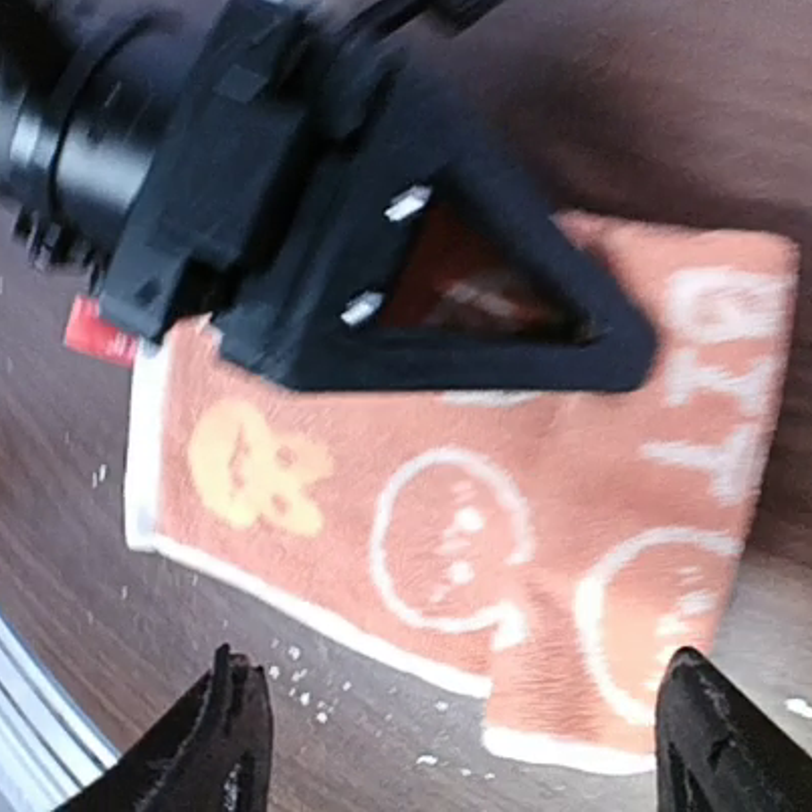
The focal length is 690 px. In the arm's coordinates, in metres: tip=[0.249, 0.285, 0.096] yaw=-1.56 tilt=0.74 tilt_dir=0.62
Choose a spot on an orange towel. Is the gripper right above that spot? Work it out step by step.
Orange towel: at (522, 550)
Going straight down, the gripper lands at: (584, 601)
Offset right in the picture ≈ -0.016 m
Offset up in the picture ≈ 0.011 m
Picture right, in the arm's axes = (cos(yaw), sin(yaw)) = (cos(-1.56), sin(-1.56)) = (0.011, -1.000)
Picture up, in the arm's axes = (-sin(yaw), cos(yaw)) = (1.000, 0.011)
Move = offset right * picture right + offset up * picture up = -0.016 * (0.011, -1.000) + 0.011 * (1.000, 0.011) = (0.011, 0.016) m
Target = tip + move = (0.249, 0.285) + (0.011, 0.016) = (0.260, 0.301) m
Distance to move = sqrt(0.011^2 + 0.016^2) = 0.019 m
Lined up (within 0.02 m)? 0.019 < 0.02, so yes
